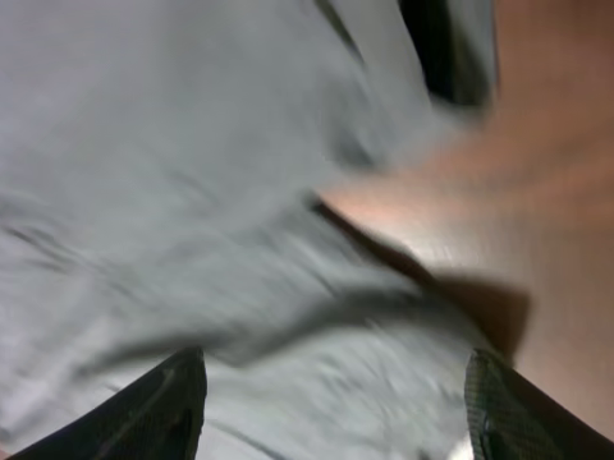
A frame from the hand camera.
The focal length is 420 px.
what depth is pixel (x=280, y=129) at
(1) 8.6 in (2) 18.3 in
1
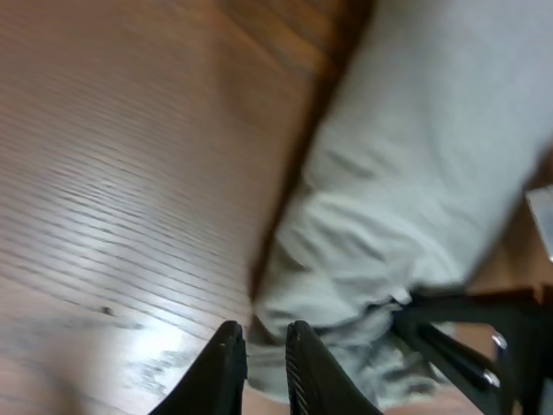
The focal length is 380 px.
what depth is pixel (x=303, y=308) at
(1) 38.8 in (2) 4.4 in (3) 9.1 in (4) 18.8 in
3
